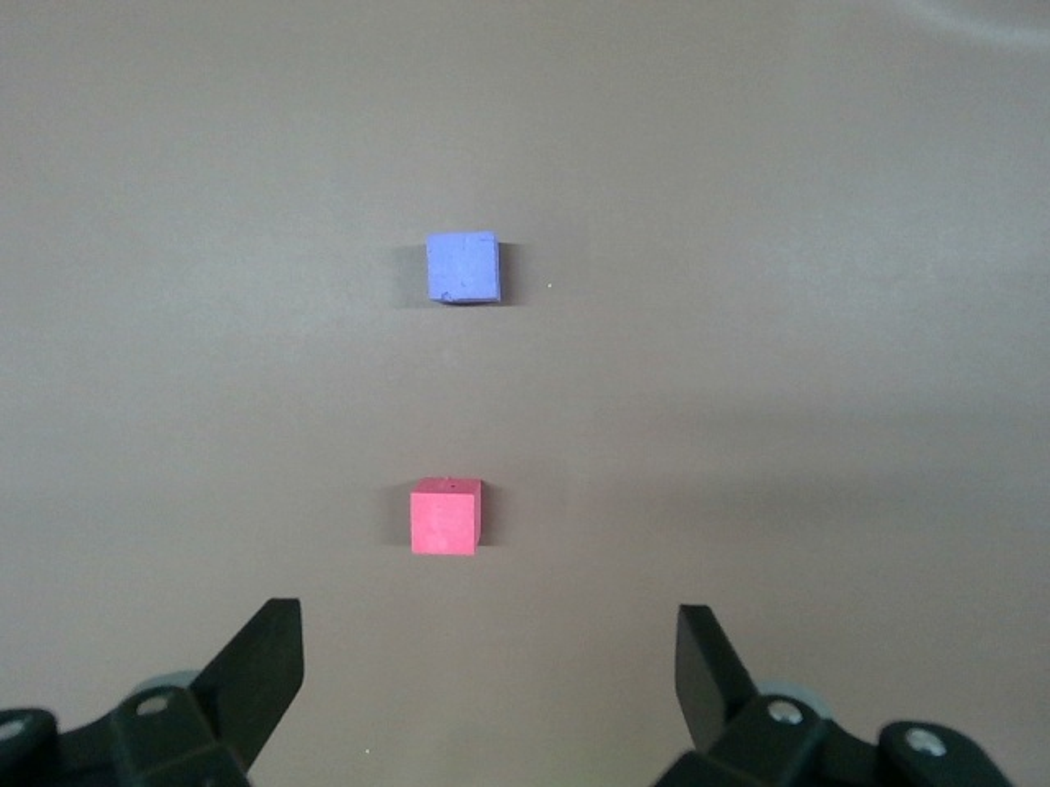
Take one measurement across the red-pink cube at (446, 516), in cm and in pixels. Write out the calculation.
Real size ≈ 6.6 cm
Edges: (410, 516), (481, 516)
Size in pixels = 481 − 410 = 71 px
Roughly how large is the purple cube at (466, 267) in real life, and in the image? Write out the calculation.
Real size ≈ 6.4 cm
Edges: (427, 269), (499, 266)
Size in pixels = √((499 − 427)² + (269 − 266)²) = 72 px
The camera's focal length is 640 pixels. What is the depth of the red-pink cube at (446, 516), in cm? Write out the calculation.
Depth = focal length × real size ÷ size in pixels = 640 × 6.6 ÷ 71 = 59.5 cm
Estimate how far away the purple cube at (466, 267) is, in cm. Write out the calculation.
Depth = focal length × real size ÷ size in pixels = 640 × 6.4 ÷ 72 = 56.9 cm
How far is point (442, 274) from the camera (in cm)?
56.9
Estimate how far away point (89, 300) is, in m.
0.64
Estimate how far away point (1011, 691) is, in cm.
66.1
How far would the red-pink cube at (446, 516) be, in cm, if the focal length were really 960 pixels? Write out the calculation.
Depth = focal length × real size ÷ size in pixels = 960 × 6.6 ÷ 71 = 89.2 cm
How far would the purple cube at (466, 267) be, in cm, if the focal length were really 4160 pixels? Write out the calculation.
Depth = focal length × real size ÷ size in pixels = 4160 × 6.4 ÷ 72 = 369.8 cm
